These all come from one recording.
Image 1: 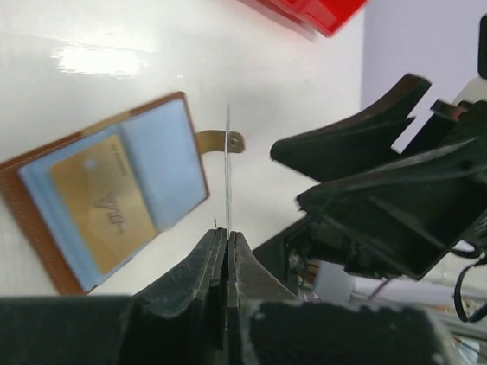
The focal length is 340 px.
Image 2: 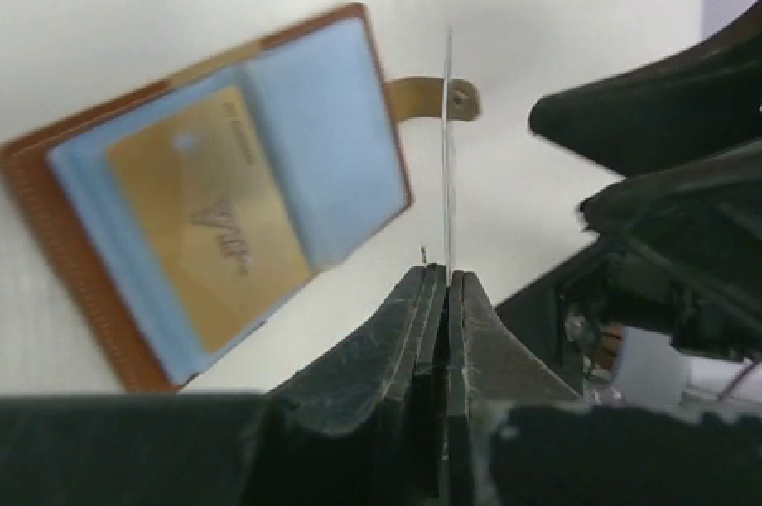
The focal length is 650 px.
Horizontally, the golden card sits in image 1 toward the left.
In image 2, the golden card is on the left.
